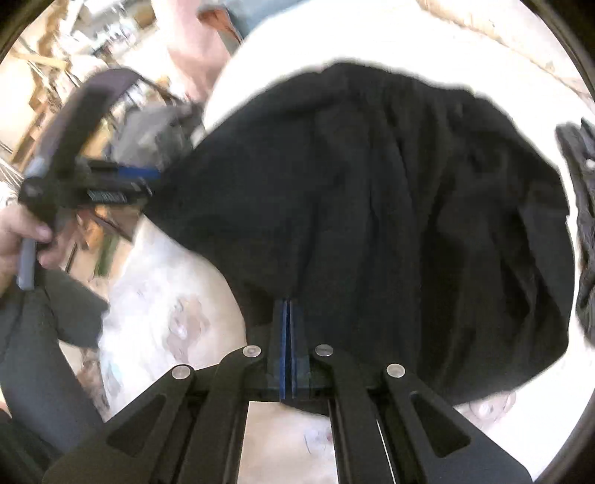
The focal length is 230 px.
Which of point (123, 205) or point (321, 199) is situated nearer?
point (123, 205)

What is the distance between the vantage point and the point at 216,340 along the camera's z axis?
18.8 cm

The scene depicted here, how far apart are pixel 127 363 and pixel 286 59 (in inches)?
20.69

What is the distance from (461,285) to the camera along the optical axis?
136mm

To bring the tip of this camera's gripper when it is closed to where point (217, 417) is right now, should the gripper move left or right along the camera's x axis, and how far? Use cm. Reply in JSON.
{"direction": "left", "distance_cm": 2.1}

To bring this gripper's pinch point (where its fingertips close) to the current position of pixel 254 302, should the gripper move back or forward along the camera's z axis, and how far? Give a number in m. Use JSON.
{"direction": "forward", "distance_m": 0.041}

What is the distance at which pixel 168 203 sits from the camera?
0.212m

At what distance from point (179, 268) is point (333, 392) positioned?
0.216 metres

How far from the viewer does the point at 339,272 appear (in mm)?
167

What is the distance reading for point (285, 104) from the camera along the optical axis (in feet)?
0.782

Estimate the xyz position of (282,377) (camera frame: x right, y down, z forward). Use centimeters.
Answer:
(-0.2, 4.5, 6.9)

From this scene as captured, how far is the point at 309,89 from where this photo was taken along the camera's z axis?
0.234 meters

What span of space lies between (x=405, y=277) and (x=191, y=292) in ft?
0.652

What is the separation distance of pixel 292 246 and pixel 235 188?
0.081 meters

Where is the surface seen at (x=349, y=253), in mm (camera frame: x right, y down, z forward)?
(47, 5, 171)

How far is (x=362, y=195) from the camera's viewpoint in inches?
7.31

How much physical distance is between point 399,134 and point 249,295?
20.8 centimetres

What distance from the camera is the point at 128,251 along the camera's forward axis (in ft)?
0.864

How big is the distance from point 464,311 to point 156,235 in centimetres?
33.0

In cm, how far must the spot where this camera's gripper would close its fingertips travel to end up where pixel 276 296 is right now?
4.0

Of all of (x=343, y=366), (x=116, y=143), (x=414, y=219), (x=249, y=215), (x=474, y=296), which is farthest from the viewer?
(x=116, y=143)

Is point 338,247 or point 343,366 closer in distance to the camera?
point 343,366

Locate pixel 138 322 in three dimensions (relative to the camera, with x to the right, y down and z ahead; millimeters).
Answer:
(-175, 88, 215)

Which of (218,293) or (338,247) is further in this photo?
(218,293)

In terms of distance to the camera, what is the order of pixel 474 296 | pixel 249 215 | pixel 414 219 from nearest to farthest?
pixel 474 296 → pixel 414 219 → pixel 249 215

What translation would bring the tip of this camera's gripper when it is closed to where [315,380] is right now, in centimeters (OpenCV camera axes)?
(0.8, 1.0, -6.0)

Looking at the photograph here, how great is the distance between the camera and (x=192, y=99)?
0.640m
